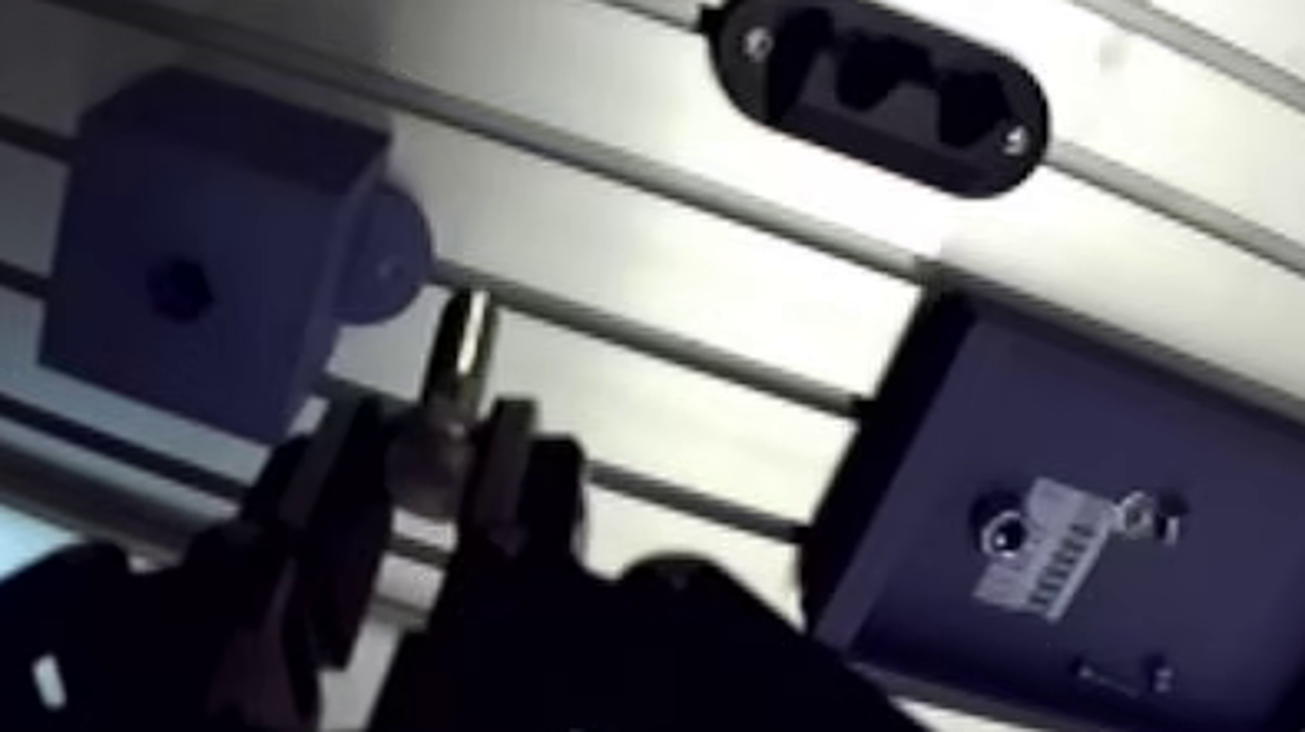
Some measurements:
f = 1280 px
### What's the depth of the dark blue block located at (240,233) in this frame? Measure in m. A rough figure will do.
roughly 0.31 metres

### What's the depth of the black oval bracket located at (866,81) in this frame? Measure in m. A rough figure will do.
roughly 0.34 metres

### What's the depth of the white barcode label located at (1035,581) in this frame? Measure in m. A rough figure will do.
roughly 0.43 metres

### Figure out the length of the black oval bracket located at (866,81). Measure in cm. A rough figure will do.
roughly 11 centimetres

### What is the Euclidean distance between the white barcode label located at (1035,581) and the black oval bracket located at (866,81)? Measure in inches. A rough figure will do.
roughly 8 inches

